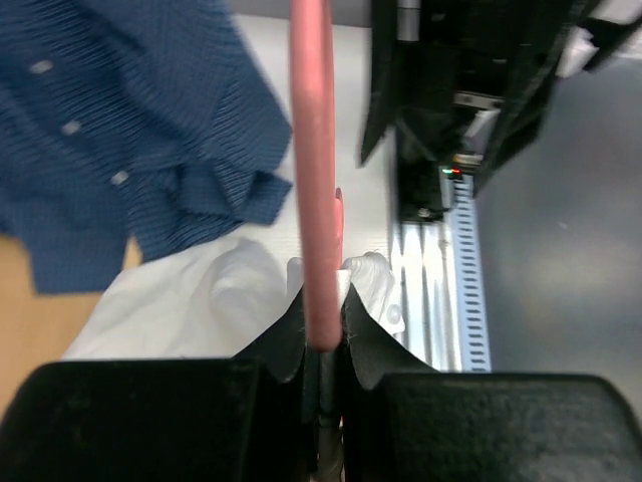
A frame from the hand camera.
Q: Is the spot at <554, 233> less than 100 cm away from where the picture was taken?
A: Yes.
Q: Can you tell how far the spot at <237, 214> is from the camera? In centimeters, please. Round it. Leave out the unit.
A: 52
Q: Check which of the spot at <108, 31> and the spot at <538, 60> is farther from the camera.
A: spot at <108, 31>
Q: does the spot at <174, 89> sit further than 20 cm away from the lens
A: Yes.
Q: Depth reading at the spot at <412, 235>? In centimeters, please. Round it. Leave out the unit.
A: 56
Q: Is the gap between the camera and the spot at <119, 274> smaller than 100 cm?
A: Yes.
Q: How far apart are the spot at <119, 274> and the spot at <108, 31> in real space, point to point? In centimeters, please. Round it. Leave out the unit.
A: 25
